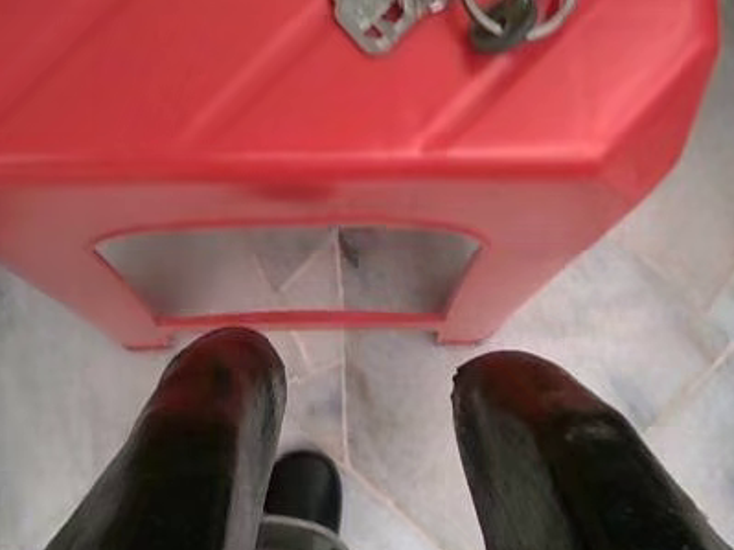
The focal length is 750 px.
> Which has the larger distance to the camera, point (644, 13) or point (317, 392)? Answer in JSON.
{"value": "point (317, 392)"}
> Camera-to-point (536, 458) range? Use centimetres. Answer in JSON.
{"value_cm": 7.2}
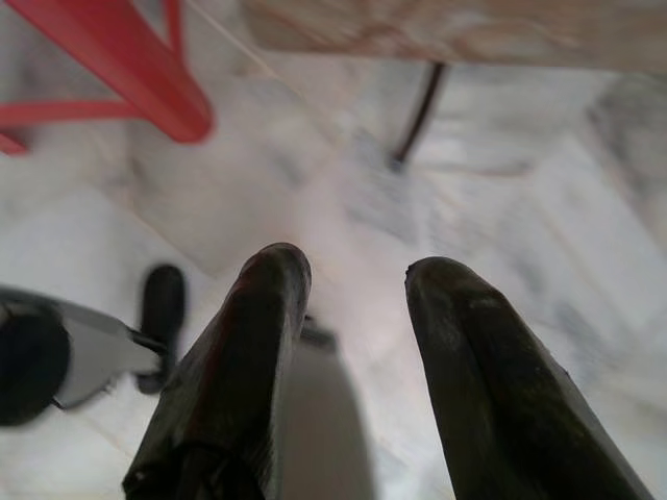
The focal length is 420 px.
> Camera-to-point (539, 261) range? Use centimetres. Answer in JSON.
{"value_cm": 69.2}
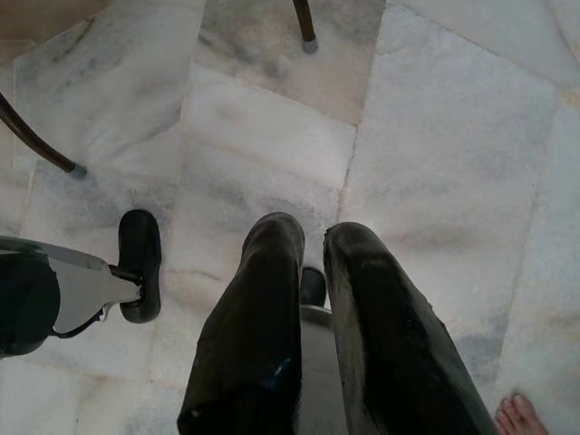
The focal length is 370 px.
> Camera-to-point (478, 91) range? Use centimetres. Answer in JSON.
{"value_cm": 62.9}
